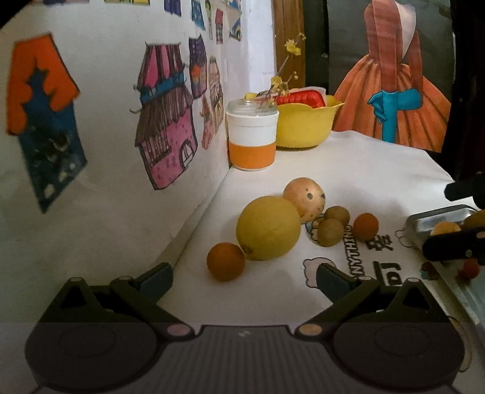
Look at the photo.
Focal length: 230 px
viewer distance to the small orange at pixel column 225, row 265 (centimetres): 18.1
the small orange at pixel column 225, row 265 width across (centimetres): 3.3
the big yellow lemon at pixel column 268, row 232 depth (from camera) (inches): 7.3
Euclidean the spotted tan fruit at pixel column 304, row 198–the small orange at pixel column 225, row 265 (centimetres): 11.0
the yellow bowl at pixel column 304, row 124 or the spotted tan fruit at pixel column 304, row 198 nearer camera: spotted tan fruit
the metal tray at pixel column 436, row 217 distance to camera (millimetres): 225
